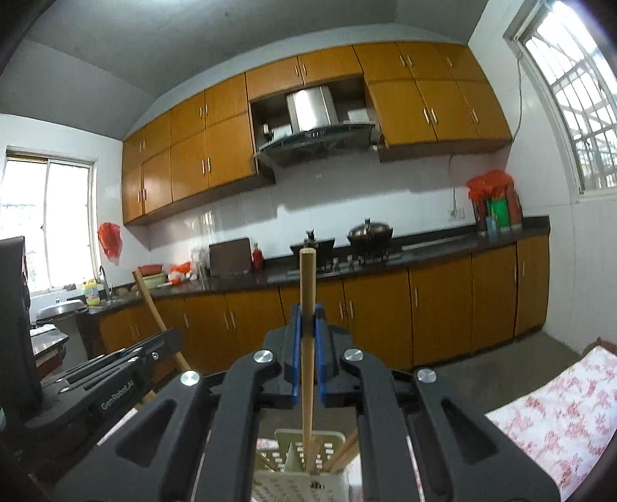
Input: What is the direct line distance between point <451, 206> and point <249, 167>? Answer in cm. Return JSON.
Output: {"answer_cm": 161.3}
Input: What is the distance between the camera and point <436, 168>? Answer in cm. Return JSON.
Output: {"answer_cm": 166.3}
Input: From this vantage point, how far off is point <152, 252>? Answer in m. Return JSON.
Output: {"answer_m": 2.306}
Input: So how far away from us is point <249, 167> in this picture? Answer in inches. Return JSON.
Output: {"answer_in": 62.2}
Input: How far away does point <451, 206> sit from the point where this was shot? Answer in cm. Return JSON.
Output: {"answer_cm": 165.8}
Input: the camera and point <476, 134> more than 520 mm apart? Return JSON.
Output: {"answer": true}
